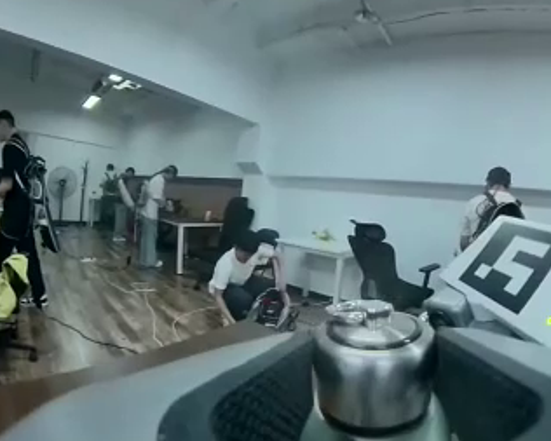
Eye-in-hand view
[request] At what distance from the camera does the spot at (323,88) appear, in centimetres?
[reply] 293.2 centimetres
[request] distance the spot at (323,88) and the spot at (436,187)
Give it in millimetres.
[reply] 1809 millimetres
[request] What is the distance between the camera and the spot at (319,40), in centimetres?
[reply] 276.8 centimetres
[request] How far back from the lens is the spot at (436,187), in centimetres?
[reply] 218.0 centimetres
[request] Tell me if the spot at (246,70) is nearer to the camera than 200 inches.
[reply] yes
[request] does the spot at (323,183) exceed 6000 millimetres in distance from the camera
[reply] no
